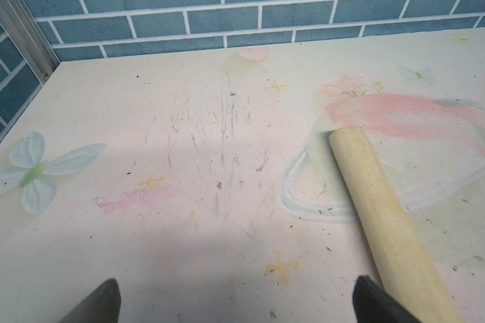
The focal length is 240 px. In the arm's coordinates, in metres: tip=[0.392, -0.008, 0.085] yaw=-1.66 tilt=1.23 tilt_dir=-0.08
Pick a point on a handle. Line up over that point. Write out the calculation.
Handle: at (408, 273)
Where the gripper would land: (238, 320)
Gap right in the picture ≈ 0.108 m
Gap up in the picture ≈ 0.019 m
Picture right, in the arm's axes = (cos(yaw), sin(yaw)) = (cos(-1.66), sin(-1.66)) = (-0.089, -0.996)
Picture up, in the arm's axes = (-sin(yaw), cos(yaw)) = (0.996, -0.089)
Move = gap right × picture right + gap up × picture up = 0.108 × (-0.089, -0.996) + 0.019 × (0.996, -0.089) = (0.009, -0.109) m
New position = tip + move = (0.392, -0.008) + (0.009, -0.109) = (0.401, -0.117) m
Length of the move = √(0.009² + (-0.109)²) = 0.109 m
Lined up before the move (within 0.02 m)? 0.109 ≥ 0.02, so no
